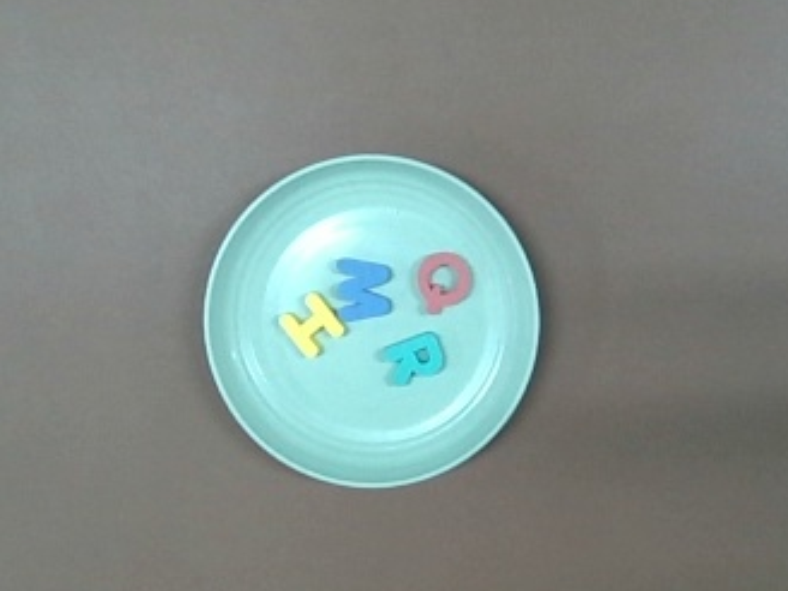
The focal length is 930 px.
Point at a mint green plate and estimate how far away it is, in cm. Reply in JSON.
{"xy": [407, 392], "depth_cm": 57.6}
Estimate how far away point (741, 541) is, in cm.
59.6
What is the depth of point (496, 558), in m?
0.597
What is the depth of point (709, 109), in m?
0.565
